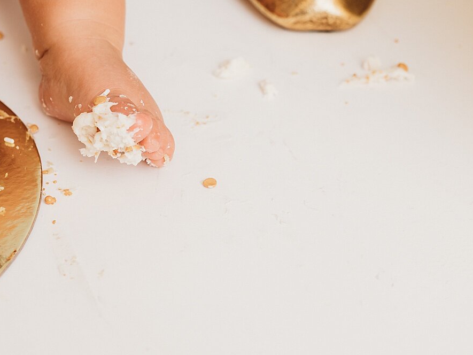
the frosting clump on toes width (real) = 4.6 cm
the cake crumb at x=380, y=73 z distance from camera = 82.6 cm
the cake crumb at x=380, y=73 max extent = 4.8 cm
